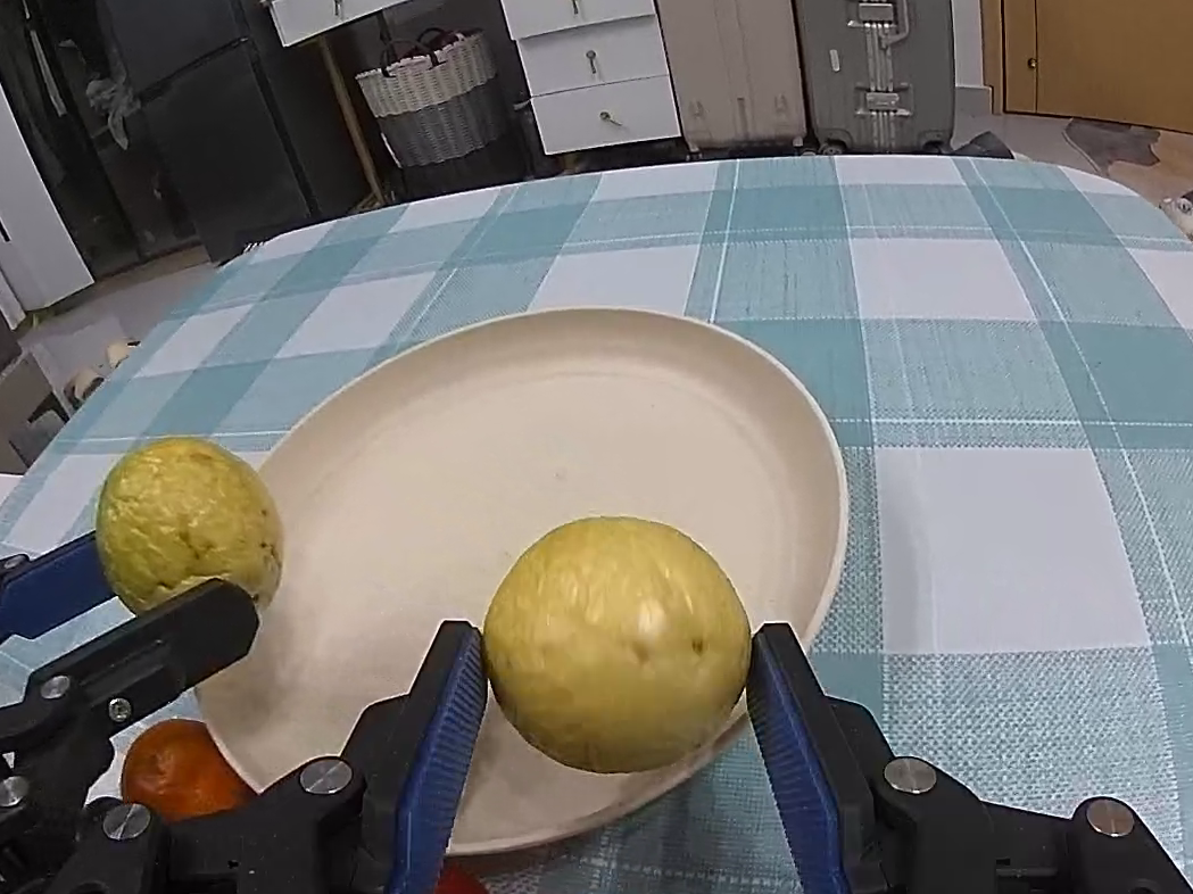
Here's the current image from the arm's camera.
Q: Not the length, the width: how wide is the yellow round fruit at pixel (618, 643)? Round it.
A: About 0.04 m, judging by the image.
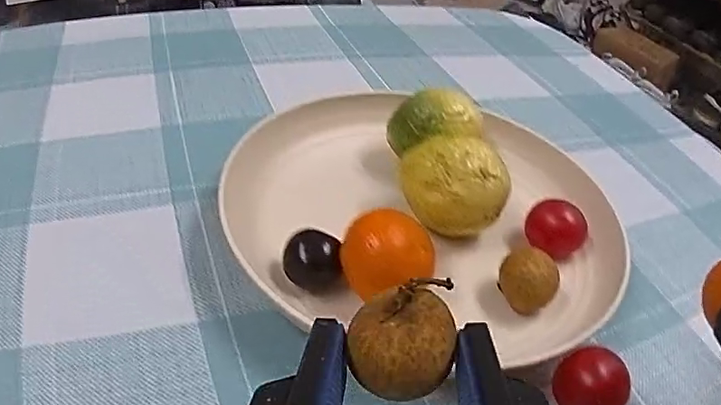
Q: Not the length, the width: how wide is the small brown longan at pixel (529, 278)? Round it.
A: About 0.03 m, judging by the image.
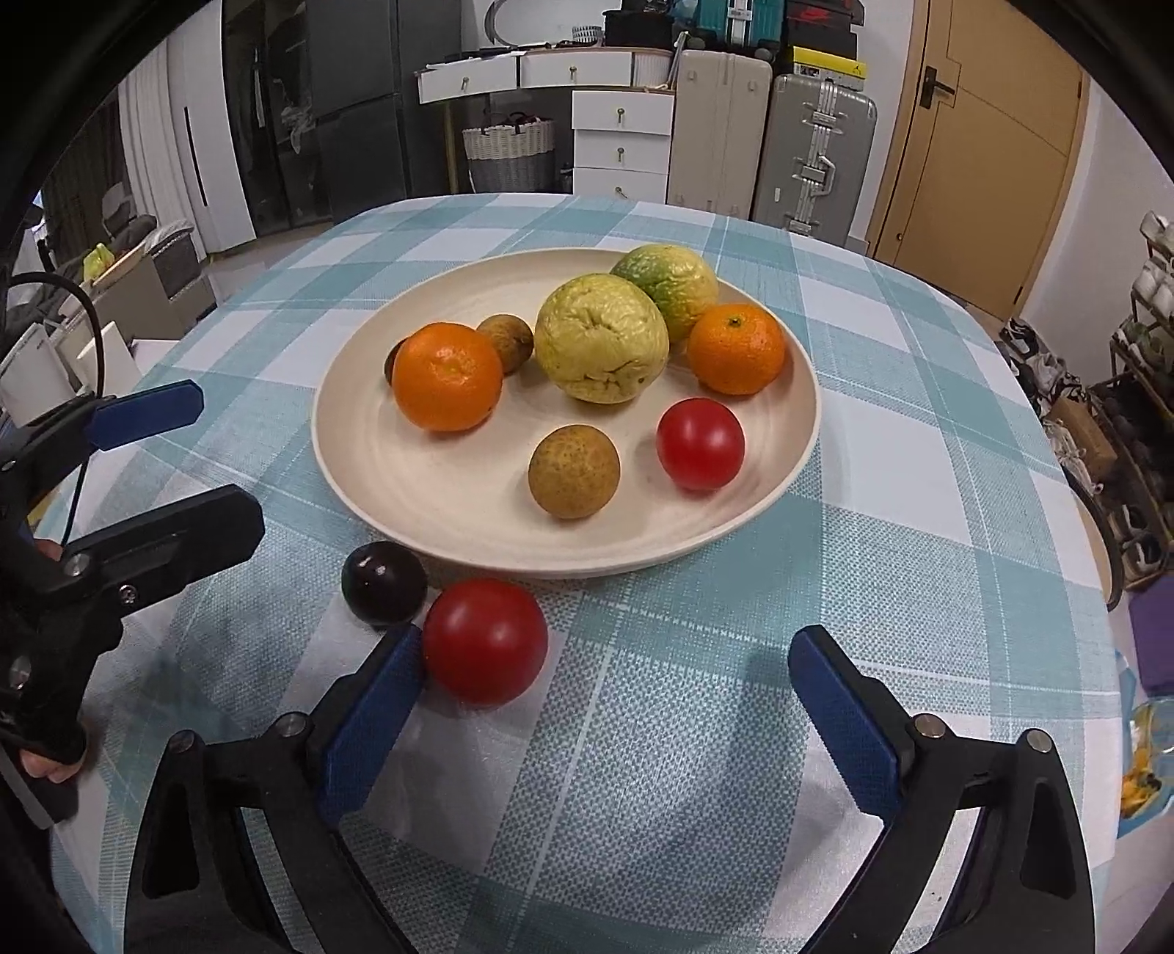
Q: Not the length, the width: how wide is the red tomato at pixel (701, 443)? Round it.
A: About 0.03 m, judging by the image.
